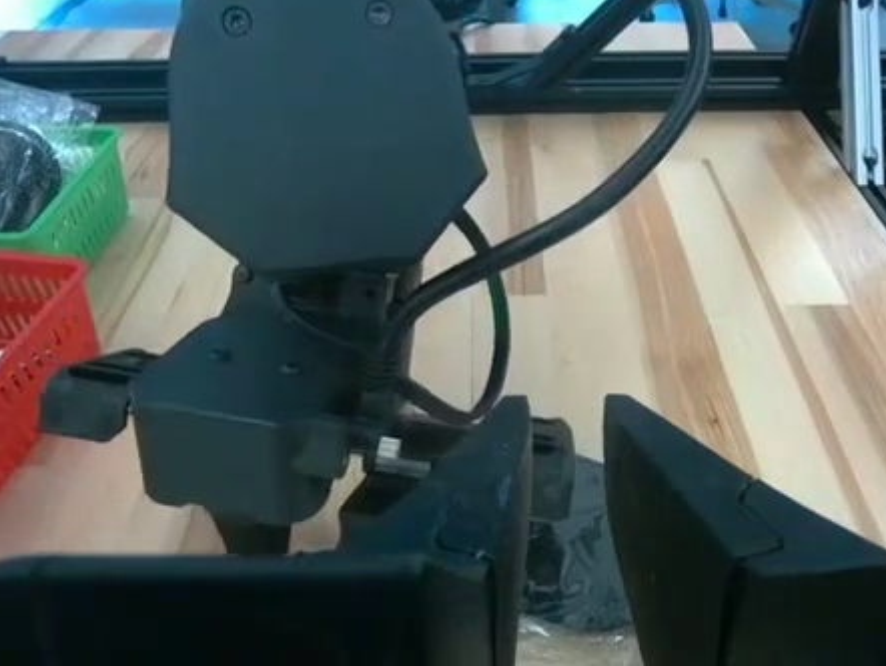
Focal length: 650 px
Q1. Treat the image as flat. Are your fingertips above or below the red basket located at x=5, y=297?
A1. below

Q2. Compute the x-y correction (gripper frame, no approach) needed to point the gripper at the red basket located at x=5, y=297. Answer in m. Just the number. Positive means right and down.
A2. -0.276, 0.051

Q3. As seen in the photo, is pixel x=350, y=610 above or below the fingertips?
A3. below

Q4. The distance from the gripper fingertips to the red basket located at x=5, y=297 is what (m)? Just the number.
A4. 0.355

